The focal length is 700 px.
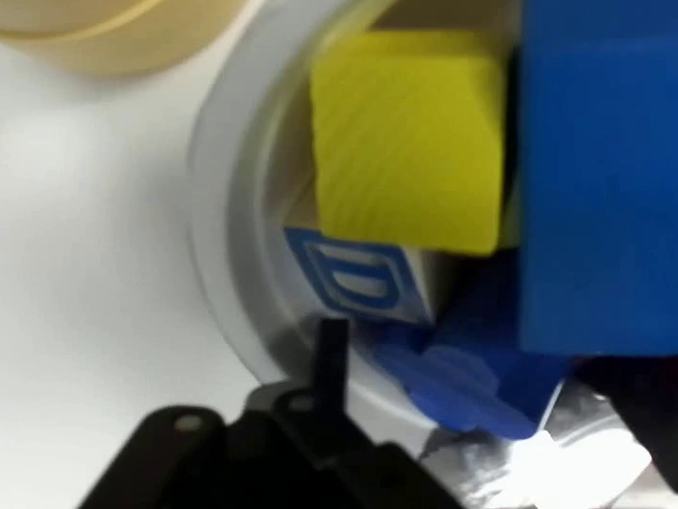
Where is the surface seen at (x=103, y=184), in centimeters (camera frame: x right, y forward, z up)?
(-7.0, 20.9, 2.0)

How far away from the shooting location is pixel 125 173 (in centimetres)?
20.8

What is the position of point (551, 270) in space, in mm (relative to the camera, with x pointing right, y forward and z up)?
(35, 114, -3)

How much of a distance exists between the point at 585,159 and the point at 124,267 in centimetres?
15.0

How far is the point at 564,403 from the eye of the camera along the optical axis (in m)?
0.153

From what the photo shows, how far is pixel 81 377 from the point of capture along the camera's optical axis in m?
0.216

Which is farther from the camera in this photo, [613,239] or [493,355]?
[493,355]

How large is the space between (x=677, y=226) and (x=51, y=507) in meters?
0.204

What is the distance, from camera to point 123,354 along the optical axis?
0.214 m

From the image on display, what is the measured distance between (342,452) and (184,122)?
0.434ft

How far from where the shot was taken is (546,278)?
0.377ft

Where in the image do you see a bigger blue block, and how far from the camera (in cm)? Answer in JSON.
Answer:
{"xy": [631, 170], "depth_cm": 10.1}

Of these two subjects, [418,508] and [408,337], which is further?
[408,337]

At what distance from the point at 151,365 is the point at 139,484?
119 millimetres

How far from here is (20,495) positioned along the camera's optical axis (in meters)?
0.223

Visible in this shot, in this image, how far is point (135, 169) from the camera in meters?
0.208

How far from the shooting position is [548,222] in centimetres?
10.8

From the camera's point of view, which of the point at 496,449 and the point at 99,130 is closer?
the point at 496,449
